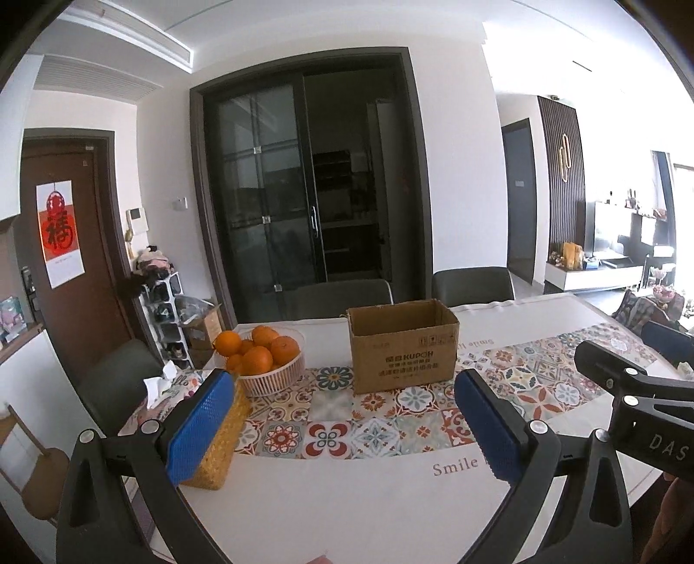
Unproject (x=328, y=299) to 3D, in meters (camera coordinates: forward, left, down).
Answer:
(0.981, 0.055, 0.016)

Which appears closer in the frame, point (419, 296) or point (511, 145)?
point (419, 296)

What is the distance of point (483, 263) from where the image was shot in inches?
67.33

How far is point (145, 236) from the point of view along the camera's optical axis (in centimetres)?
168.9

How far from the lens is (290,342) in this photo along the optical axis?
61.9 centimetres

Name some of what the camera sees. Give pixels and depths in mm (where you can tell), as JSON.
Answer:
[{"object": "woven tissue box", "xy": [216, 442]}, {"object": "open brown cardboard box", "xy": [403, 344], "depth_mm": 531}]

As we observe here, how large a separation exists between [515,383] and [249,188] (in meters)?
1.862

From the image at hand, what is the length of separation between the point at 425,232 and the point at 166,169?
195.3cm

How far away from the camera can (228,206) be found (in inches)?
68.54

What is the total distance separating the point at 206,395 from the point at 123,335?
2.211m

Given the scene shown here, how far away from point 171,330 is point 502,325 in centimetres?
212.3

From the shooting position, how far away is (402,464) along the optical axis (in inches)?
15.29

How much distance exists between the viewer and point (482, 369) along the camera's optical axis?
0.591m

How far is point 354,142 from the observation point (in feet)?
7.513

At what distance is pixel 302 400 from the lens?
581mm

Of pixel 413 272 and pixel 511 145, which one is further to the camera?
pixel 511 145

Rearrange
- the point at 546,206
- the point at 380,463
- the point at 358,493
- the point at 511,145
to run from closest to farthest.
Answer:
1. the point at 358,493
2. the point at 380,463
3. the point at 546,206
4. the point at 511,145

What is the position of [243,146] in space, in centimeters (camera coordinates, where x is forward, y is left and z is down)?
(157.6, 71.2, -104.9)
